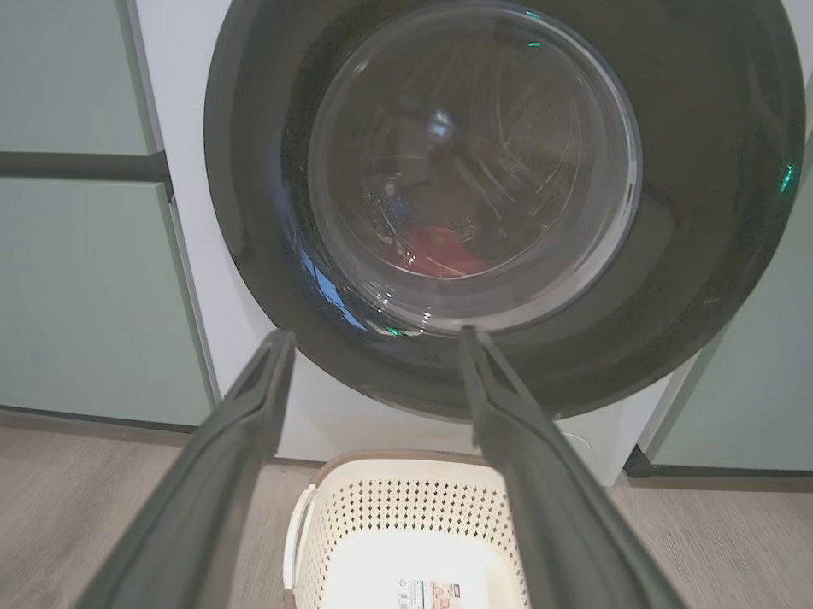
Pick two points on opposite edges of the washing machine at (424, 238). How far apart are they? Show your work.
Real size ≈ 54.9 cm
Endpoints: (183, 238), (779, 238)
Size in the image = 779 - 183 = 596 px
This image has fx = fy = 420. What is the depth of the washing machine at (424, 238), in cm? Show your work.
Distance from the camera = focal length * real size / size in the image = 420 * 54.9 / 596 = 38.7 cm
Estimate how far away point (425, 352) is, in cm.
49.0
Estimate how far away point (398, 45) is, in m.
0.367
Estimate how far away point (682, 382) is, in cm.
54.2
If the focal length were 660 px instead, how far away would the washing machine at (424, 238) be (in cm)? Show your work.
Distance from the camera = focal length * real size / size in the image = 660 * 54.9 / 596 = 60.8 cm
